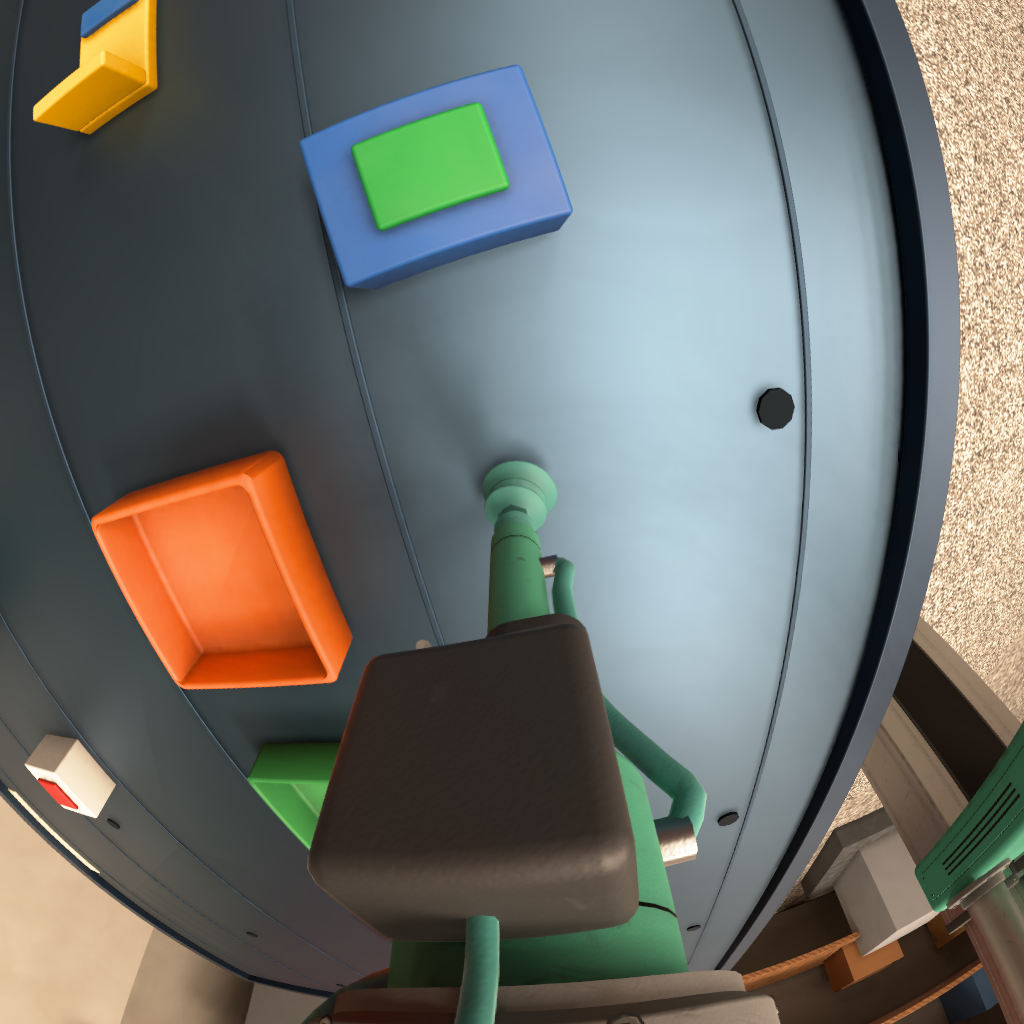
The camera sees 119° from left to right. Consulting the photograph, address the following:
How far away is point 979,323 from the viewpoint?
87.6cm

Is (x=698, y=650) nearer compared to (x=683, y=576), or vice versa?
(x=683, y=576)

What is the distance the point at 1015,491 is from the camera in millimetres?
1089

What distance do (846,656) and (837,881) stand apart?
128.44 inches

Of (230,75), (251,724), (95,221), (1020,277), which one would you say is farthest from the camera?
(1020,277)

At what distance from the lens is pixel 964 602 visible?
1.268 m

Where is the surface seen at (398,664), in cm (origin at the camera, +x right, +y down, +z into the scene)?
(-1.5, 2.0, 6.2)

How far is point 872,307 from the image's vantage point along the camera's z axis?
0.183 m

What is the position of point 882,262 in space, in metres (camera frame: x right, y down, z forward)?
(0.183, -0.123, 0.174)

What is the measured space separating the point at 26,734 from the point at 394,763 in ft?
2.162

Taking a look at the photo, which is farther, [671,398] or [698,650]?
[698,650]

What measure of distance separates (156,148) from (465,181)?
17.0cm

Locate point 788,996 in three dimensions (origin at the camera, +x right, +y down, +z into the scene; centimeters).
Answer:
(181.3, 317.7, 172.5)

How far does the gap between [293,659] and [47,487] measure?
202mm

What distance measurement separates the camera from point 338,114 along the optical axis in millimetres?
150

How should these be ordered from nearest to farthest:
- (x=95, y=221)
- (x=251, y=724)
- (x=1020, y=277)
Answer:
(x=95, y=221), (x=251, y=724), (x=1020, y=277)

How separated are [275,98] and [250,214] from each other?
0.057 metres

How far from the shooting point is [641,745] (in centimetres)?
8.6

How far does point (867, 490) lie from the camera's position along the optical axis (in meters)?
0.223

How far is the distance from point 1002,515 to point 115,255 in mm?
2156

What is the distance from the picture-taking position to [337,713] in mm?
279

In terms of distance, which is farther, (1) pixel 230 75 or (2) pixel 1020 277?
(2) pixel 1020 277

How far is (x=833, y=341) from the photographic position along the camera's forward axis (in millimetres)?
192
